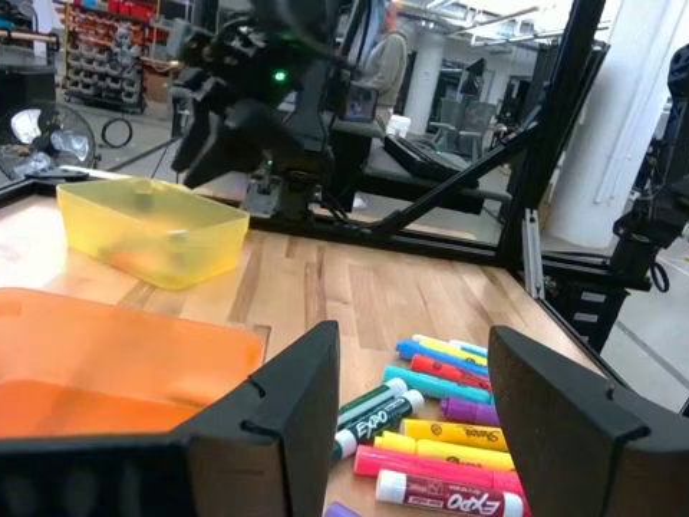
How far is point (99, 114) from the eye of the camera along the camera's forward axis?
4.483m

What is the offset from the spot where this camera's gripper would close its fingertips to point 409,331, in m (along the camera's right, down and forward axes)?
(0.055, 0.060, 0.401)

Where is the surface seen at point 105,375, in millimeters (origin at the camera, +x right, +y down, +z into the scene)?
(-163, 80, 329)

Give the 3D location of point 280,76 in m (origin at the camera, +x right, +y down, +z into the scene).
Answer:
(-0.058, -0.168, 0.435)

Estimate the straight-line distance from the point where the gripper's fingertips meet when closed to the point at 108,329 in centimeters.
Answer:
26.9

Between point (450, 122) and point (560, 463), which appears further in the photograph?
point (450, 122)

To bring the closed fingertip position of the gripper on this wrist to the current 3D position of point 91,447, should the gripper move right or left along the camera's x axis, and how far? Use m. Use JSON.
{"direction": "left", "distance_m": 0.037}

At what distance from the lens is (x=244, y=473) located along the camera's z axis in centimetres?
4.9

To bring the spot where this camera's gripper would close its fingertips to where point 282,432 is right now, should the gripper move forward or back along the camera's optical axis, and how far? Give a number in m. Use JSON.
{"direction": "back", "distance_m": 0.047}

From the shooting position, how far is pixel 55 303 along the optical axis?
11.99 inches

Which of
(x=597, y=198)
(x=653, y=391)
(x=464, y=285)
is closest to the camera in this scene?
(x=464, y=285)

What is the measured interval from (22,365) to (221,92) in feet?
0.897

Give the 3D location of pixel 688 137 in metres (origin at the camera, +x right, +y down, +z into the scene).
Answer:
(0.549, -0.194, 0.700)

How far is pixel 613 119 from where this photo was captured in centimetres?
383.3

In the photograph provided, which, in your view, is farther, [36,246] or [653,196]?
[653,196]

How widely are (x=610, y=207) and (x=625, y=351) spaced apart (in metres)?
2.024

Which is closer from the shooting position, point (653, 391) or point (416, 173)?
point (416, 173)

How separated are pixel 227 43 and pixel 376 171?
0.657 metres

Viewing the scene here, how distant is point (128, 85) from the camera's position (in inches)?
178.07

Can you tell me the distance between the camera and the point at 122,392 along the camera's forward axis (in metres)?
0.335

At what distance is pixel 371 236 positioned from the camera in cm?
74.8

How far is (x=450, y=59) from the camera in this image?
4.396 meters

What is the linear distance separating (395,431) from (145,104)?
501.6cm

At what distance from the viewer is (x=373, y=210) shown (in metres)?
0.990

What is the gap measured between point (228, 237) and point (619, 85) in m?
4.288

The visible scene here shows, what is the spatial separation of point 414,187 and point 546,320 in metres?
0.498

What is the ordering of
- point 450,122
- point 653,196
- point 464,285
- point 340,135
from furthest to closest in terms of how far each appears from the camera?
point 450,122
point 340,135
point 653,196
point 464,285
